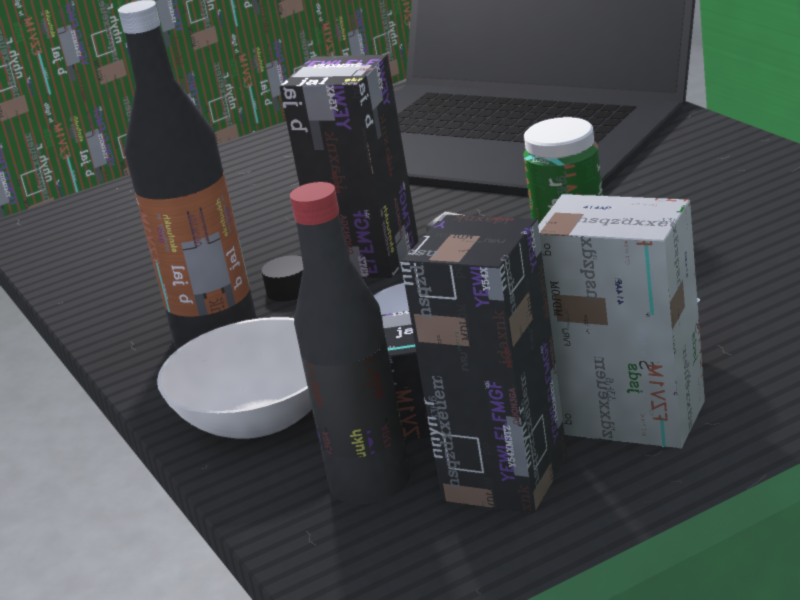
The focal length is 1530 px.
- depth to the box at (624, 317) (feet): 3.4
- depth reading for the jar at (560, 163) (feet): 4.4
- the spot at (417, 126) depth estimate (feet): 5.5
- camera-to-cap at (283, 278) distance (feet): 4.5
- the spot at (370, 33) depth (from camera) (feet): 14.7
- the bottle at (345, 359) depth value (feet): 3.4
